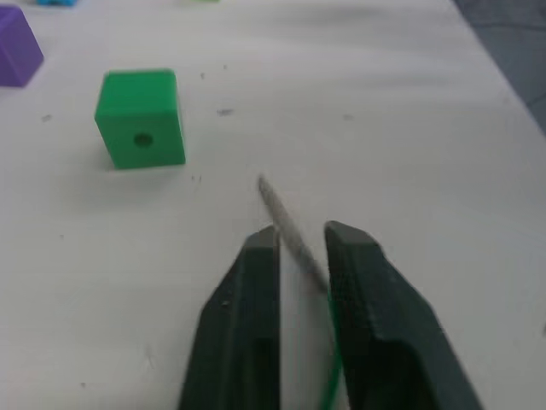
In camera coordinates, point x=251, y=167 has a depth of 0.146 meters.
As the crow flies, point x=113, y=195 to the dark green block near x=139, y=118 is 0.032 meters.
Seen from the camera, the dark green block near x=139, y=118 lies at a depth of 0.123 meters.
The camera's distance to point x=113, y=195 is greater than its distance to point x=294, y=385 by 0.038 meters.
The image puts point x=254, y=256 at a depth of 0.081 meters.
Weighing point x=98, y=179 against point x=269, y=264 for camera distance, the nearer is point x=269, y=264.
